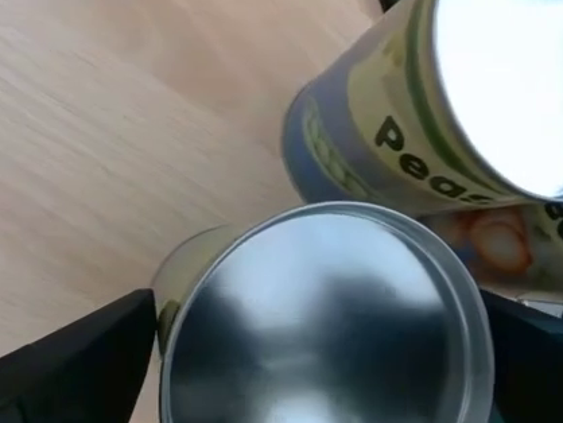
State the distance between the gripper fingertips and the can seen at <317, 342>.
18 mm

